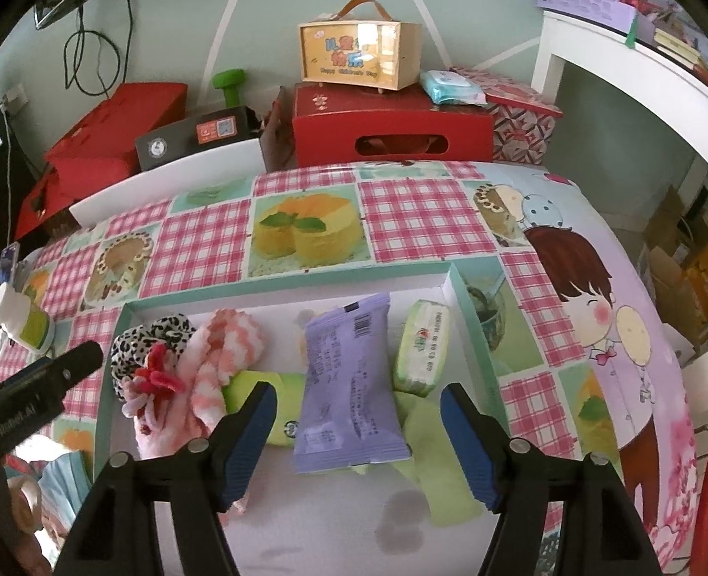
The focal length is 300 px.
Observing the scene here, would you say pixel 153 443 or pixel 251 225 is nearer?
pixel 153 443

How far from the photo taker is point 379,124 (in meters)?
0.398

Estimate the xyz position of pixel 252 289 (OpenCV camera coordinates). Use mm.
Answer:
(-80, 1, 223)

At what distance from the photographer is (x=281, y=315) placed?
0.229 metres

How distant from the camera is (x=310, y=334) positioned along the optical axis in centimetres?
19.3

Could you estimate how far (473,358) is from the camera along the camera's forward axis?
0.191 metres

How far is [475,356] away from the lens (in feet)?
0.620

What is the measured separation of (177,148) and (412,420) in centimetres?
44.4

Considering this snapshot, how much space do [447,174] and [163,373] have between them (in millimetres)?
360

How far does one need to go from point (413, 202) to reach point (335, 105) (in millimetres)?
239

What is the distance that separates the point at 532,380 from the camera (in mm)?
190

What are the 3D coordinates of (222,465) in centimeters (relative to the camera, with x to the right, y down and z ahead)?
(-3.3, 4.3, 5.8)

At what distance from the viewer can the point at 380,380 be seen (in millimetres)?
142

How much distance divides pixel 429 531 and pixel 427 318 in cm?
13.5

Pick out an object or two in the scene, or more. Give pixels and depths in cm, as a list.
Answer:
- green cloth (442,469): 12.7 cm
- shallow tray (471,335): 19.6 cm
- purple packet (348,383): 14.3 cm

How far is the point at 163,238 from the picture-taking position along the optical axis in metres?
0.296

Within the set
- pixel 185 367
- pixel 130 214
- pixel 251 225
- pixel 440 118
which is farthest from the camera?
pixel 440 118

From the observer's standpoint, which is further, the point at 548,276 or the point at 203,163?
the point at 203,163
